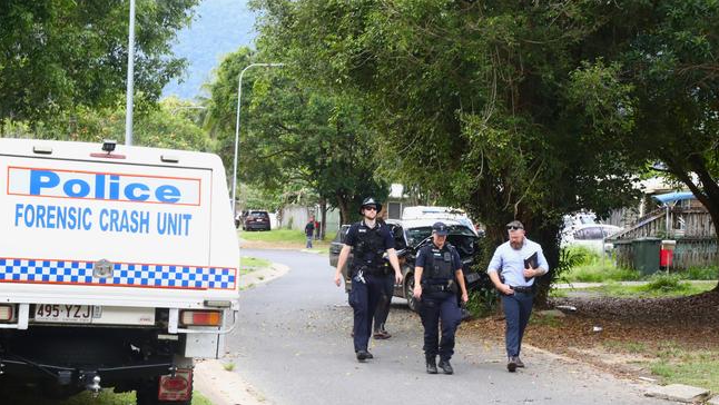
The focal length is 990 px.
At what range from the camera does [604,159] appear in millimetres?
14867

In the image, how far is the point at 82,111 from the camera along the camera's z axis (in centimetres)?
2698

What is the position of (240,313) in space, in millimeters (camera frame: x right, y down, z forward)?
(-2105, 1966, 17531)

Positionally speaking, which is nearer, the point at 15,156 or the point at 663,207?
the point at 15,156

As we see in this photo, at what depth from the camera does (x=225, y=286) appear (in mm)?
7430

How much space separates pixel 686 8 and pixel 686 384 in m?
4.84

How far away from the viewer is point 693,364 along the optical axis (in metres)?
11.5

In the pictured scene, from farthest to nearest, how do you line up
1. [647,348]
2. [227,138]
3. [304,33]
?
[227,138], [304,33], [647,348]

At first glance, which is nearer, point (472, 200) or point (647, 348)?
point (647, 348)

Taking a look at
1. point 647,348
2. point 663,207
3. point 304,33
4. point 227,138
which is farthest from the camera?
point 227,138

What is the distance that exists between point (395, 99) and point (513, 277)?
4.89 metres

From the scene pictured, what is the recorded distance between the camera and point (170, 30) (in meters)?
24.6

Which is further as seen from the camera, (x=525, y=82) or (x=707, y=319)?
(x=707, y=319)

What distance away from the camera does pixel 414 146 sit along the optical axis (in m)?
15.4

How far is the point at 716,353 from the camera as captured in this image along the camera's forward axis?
12539 millimetres

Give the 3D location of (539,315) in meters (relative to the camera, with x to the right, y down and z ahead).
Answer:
(2.81, 1.77, 15.44)

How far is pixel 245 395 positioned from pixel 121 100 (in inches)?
667

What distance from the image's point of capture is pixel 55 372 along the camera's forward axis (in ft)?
23.7

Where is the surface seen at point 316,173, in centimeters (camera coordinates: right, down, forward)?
(-225, -155, 5184)

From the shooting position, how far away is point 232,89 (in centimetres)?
4944

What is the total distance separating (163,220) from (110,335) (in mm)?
970

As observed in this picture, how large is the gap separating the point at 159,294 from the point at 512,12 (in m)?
7.55

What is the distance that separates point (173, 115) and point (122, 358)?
63.1 m
